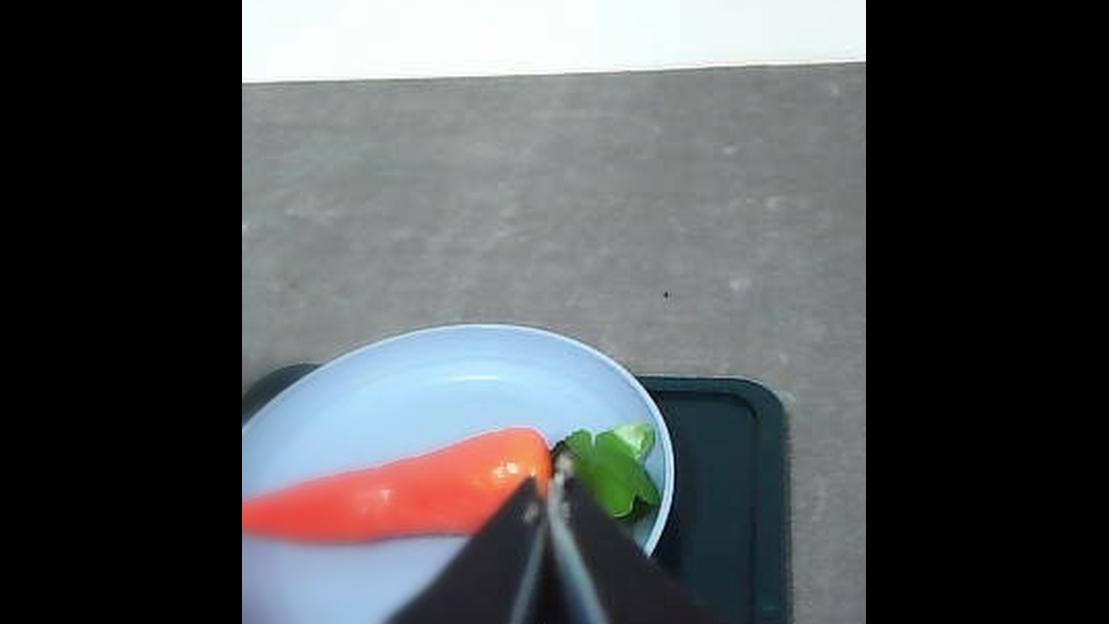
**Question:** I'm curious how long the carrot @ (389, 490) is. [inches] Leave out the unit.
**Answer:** 4.9

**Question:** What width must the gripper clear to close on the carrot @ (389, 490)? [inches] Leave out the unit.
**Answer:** 1.2

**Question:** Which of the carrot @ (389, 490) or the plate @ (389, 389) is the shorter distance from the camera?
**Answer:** carrot

